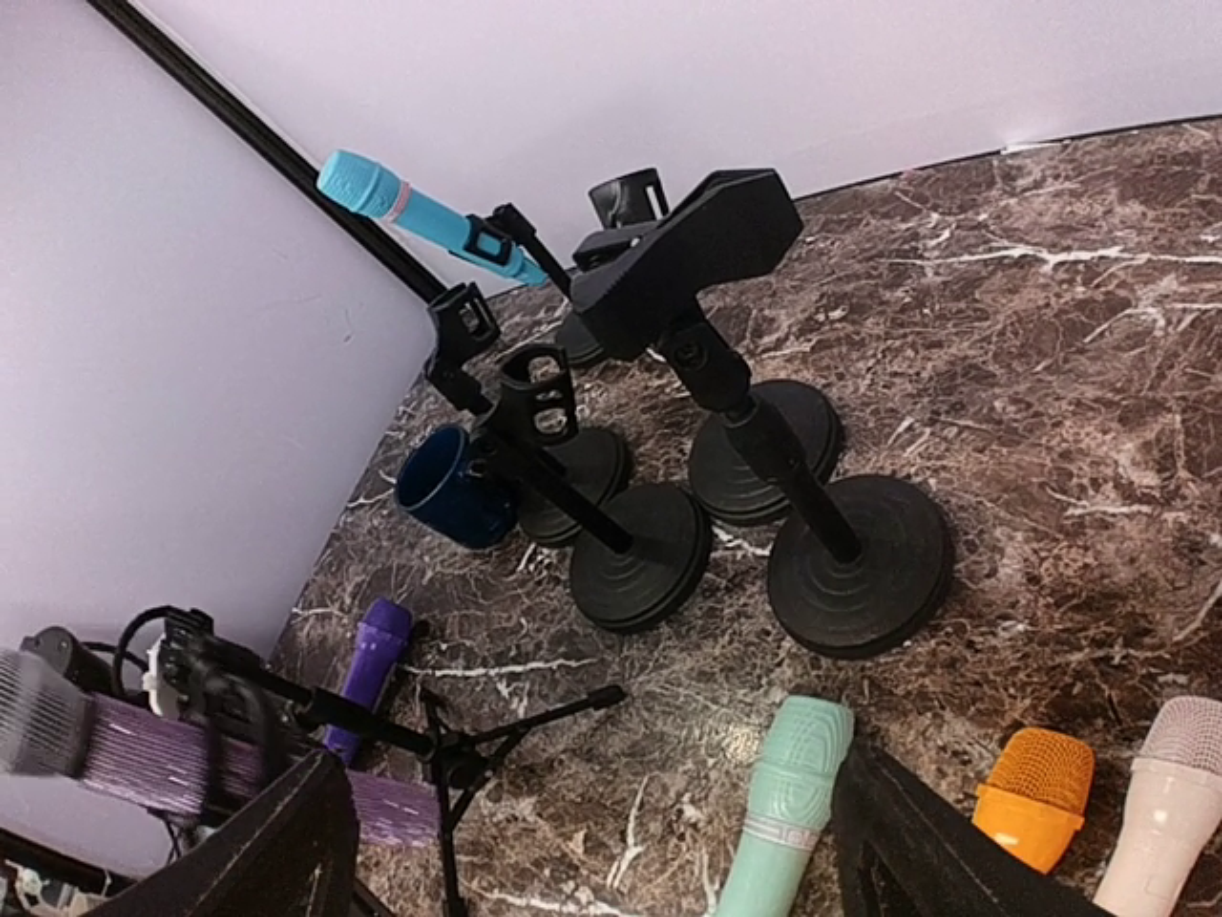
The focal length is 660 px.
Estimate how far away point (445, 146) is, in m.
0.735
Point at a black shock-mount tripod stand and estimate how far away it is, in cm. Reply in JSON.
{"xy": [863, 553], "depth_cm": 32.8}
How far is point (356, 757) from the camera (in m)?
0.529
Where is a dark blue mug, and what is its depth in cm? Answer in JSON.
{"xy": [461, 505], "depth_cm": 53.9}
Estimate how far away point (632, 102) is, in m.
0.594
